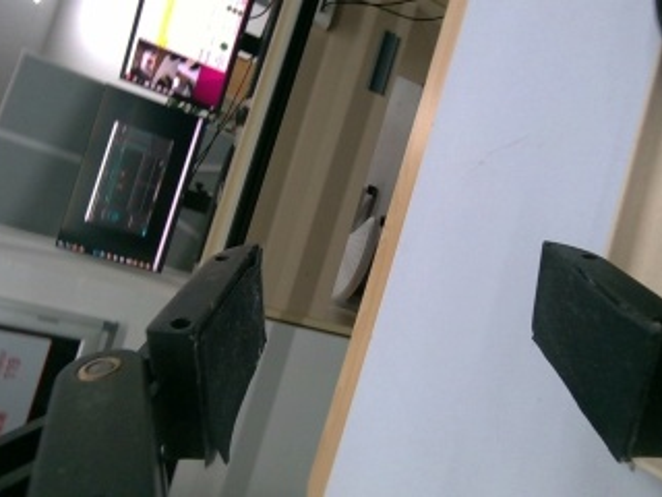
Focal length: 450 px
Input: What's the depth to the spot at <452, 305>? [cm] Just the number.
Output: 29.6
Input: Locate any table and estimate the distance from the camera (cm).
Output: <495, 257>, 26.7 centimetres
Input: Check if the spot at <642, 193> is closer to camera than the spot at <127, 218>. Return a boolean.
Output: true
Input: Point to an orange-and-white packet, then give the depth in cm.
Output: not in frame
